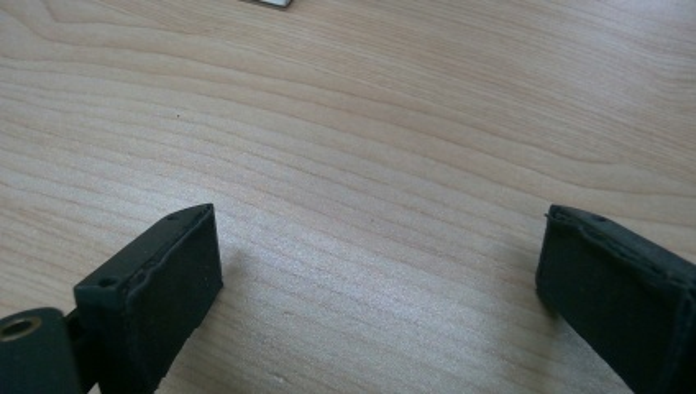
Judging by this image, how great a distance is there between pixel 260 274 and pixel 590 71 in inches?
5.48

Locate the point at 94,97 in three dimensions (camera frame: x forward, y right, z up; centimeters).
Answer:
(12.9, -9.2, 3.6)

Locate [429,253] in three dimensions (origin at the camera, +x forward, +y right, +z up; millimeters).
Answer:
(102, 23, -16)

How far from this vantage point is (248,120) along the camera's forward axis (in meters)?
0.12

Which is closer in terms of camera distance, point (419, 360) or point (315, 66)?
point (419, 360)

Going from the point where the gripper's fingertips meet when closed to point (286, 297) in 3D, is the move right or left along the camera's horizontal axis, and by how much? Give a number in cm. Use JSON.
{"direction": "left", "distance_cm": 2.5}

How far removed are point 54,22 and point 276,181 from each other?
126mm

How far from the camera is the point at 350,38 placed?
0.466ft

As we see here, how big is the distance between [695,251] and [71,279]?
0.18 metres

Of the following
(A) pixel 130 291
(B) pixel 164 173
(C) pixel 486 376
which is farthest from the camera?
(B) pixel 164 173

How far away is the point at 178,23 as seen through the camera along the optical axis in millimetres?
147

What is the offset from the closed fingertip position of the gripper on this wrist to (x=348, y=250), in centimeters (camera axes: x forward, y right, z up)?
(-0.9, -0.8, -0.9)

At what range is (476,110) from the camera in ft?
0.41

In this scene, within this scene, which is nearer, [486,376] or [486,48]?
[486,376]

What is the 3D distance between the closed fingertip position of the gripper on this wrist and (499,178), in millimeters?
41

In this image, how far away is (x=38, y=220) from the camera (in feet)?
0.35

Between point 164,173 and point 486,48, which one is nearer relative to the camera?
point 164,173

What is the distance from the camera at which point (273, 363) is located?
0.09m

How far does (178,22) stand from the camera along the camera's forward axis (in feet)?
0.48

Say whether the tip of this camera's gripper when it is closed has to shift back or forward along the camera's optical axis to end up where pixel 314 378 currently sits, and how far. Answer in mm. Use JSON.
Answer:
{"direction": "back", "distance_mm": 24}

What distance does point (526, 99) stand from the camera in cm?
12.8

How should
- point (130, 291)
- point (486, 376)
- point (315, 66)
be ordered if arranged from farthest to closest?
point (315, 66) > point (486, 376) > point (130, 291)

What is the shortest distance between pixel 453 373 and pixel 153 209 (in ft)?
0.32

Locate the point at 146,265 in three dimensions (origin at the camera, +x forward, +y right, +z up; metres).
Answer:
(0.061, -0.034, -0.012)

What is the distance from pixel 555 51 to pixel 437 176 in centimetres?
7.7

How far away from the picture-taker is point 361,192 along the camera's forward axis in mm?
111

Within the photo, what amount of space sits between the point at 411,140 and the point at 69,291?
0.362 ft
